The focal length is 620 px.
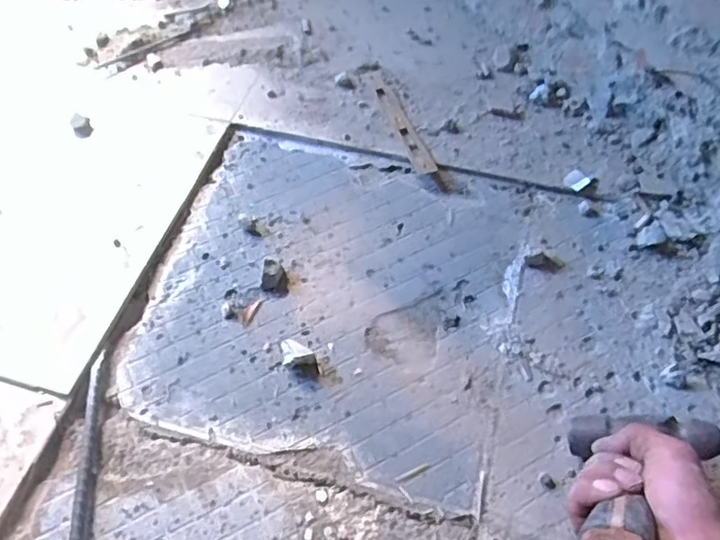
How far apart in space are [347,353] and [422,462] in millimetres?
129

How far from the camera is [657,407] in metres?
0.59

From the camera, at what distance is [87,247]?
0.69 m

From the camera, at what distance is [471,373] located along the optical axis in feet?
1.99

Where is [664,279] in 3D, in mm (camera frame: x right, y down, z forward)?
(326, 10, 659)

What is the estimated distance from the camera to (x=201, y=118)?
797mm

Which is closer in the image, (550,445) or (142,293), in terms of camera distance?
(550,445)

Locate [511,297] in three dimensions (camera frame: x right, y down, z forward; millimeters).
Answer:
(162, 29, 656)

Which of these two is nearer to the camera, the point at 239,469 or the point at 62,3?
the point at 239,469

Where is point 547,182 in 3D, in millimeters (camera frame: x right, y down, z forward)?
(224, -105, 736)

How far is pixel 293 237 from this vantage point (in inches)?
27.66

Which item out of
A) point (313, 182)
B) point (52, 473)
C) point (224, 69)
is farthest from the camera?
point (224, 69)

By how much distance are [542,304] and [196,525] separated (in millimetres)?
400

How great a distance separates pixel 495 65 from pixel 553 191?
8.81 inches

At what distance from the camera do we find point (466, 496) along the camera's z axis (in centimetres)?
54.3

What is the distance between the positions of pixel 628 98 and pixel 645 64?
0.05 metres

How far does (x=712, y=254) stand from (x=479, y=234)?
24.9cm

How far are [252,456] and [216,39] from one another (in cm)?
61.1

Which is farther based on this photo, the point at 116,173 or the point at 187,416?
the point at 116,173

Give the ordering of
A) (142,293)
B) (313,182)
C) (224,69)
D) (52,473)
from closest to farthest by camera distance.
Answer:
(52,473), (142,293), (313,182), (224,69)

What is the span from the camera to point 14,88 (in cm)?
82.6

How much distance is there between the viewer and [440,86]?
826 mm

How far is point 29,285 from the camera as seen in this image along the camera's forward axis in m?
0.66
